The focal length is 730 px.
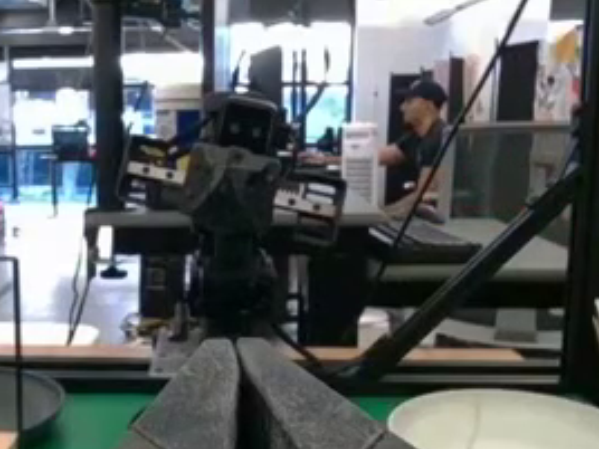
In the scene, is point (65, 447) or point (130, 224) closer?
point (65, 447)

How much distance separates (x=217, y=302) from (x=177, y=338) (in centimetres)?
10.2

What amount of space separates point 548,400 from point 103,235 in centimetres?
77.8

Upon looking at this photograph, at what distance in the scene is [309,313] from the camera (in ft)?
3.635

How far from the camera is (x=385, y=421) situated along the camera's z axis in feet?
2.241

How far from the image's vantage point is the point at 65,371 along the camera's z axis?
0.748 metres

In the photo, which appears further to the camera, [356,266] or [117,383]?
[356,266]

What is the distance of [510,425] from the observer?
679 millimetres

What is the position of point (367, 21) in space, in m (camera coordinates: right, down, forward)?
(0.424, -1.343, 5.014)

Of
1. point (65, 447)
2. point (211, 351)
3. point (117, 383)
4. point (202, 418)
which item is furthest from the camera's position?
point (117, 383)

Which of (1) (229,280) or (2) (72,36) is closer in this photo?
(1) (229,280)

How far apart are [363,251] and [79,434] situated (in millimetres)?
592

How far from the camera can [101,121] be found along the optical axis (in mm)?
1112

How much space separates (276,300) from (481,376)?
0.746ft

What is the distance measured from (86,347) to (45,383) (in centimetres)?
14.7

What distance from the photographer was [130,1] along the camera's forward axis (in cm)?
114.4

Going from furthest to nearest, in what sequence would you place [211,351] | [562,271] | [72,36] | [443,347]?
1. [72,36]
2. [562,271]
3. [443,347]
4. [211,351]

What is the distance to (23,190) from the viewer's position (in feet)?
15.255

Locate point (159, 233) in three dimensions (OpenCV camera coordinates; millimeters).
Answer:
(-204, 13, 1037)

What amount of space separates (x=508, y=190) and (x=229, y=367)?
8.982 feet

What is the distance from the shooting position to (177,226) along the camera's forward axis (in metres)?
1.031

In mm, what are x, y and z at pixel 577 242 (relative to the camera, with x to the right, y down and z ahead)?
(273, 19, 784)

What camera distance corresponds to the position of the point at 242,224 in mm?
570
